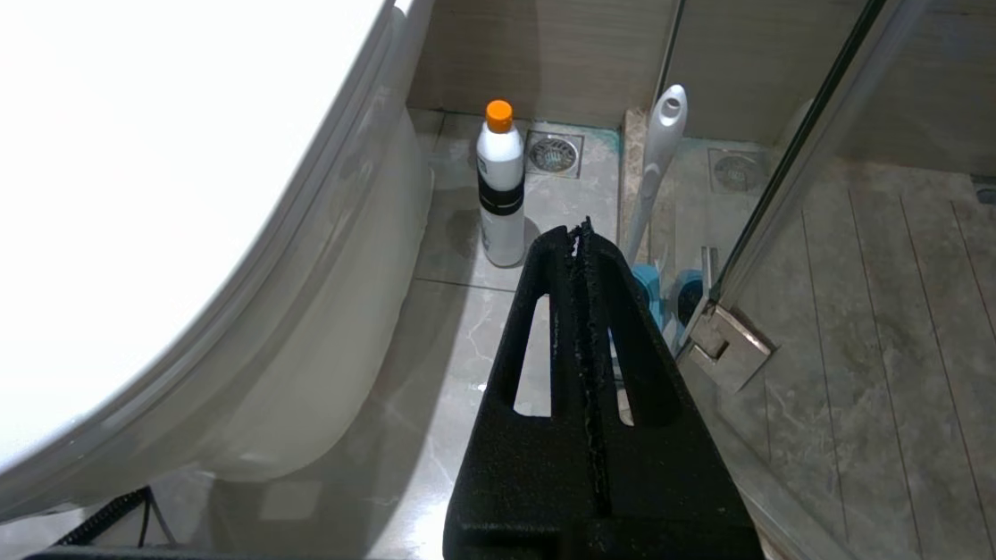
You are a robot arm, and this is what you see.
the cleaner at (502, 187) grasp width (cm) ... 6.1
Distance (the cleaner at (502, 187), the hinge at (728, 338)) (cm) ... 37.6
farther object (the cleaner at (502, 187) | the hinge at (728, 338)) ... cleaner
